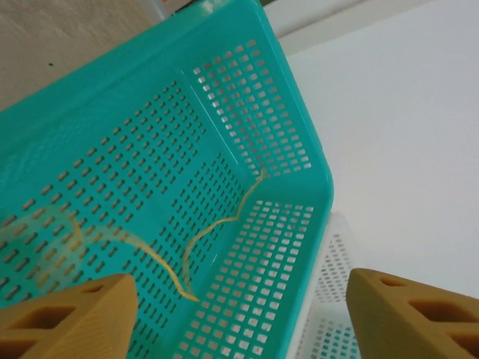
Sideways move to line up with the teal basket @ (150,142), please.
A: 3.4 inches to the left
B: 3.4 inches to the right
A
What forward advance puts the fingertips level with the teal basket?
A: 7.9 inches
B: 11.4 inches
A
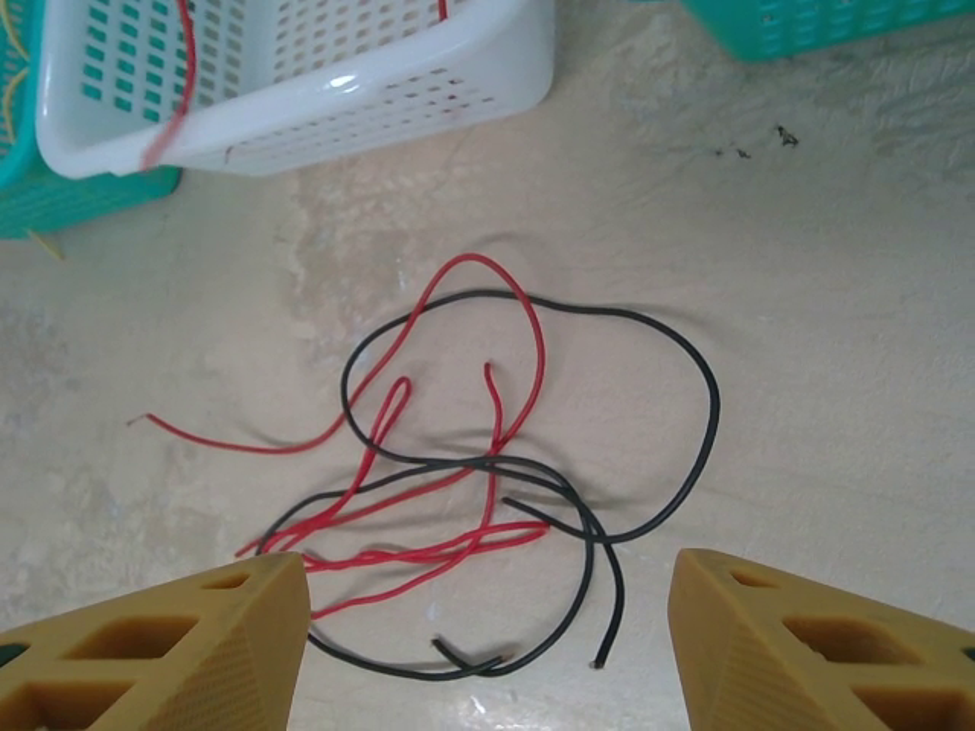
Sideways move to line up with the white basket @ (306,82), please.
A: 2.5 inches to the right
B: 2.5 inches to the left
B
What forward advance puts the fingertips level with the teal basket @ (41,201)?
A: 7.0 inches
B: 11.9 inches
B
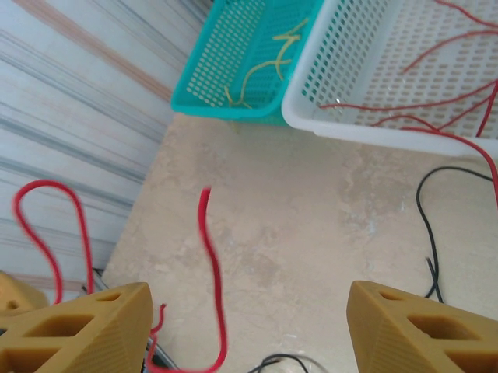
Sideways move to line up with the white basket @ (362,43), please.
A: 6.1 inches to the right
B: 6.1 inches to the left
A
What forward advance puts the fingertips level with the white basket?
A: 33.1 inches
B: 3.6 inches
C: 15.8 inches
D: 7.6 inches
C
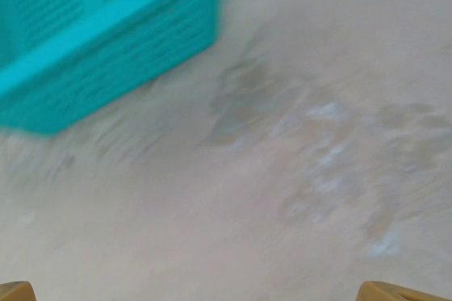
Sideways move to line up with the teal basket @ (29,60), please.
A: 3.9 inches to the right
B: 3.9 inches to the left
B
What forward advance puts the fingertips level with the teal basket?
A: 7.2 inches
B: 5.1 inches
B
